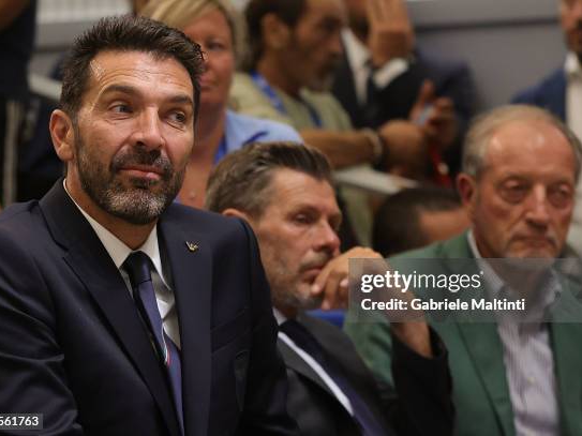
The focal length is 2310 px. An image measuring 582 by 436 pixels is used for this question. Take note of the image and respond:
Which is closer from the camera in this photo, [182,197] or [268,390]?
[268,390]

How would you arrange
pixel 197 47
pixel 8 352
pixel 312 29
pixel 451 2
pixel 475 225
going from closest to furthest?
pixel 8 352 → pixel 197 47 → pixel 475 225 → pixel 312 29 → pixel 451 2

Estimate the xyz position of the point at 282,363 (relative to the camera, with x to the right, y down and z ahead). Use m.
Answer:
(-0.01, 0.23, 3.72)

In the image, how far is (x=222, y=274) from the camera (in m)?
3.53

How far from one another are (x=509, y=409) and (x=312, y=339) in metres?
0.40

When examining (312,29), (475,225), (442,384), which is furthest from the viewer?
(312,29)

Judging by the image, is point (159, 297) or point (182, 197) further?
point (182, 197)

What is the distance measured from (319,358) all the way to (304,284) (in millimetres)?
147

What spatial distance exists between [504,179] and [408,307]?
1003 millimetres

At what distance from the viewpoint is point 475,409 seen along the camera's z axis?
4410 millimetres

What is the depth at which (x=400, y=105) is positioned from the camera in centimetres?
800

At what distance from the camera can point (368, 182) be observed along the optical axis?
6.92m

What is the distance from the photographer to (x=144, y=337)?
3.20m

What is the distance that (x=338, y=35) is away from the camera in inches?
284

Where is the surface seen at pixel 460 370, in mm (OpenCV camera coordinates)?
(329, 296, 4485)

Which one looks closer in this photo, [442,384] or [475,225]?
[442,384]

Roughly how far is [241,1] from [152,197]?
233 inches

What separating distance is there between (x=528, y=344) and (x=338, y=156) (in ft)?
7.79

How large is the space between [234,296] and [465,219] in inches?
111

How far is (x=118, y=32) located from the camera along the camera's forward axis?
11.1 feet

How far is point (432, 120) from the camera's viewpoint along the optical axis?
7.59m

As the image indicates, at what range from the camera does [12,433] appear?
2.89m

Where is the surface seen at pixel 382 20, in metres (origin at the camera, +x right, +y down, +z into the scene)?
(0.32, -0.70, 8.20)
